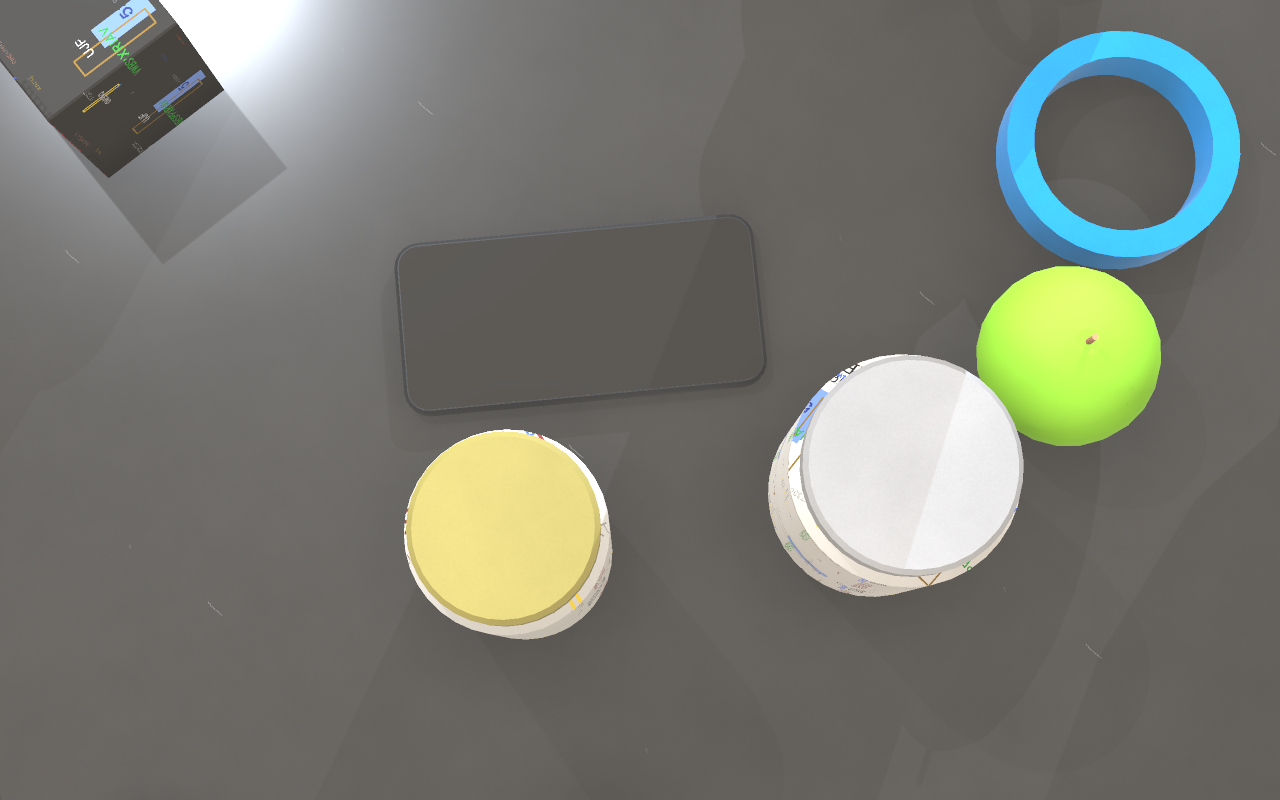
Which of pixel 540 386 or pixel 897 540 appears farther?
pixel 540 386

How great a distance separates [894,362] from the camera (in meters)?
0.650

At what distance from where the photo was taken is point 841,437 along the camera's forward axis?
25.45 inches

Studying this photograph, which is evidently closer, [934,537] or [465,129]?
[934,537]

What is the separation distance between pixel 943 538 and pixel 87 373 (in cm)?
37.3

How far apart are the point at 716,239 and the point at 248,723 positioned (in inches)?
11.15

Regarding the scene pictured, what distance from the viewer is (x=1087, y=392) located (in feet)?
2.326

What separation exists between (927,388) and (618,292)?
17.0 cm

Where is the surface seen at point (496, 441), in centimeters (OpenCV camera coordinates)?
(-4.9, 1.4, 62.1)

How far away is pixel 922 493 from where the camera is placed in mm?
644

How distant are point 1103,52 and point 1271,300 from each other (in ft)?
0.425

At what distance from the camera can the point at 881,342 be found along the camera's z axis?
77.6 cm

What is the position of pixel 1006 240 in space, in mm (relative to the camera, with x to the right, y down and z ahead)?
(159, -69, 783)

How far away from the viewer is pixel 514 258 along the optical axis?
77.2cm

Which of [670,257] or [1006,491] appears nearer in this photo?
[1006,491]

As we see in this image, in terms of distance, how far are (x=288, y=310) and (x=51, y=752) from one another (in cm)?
20.9

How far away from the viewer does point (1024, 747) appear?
75.2 centimetres

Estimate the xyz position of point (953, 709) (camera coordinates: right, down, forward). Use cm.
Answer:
(13.1, 12.9, 75.4)

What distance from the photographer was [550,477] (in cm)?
61.9

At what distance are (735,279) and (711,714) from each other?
184 millimetres

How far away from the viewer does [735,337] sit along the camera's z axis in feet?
2.518
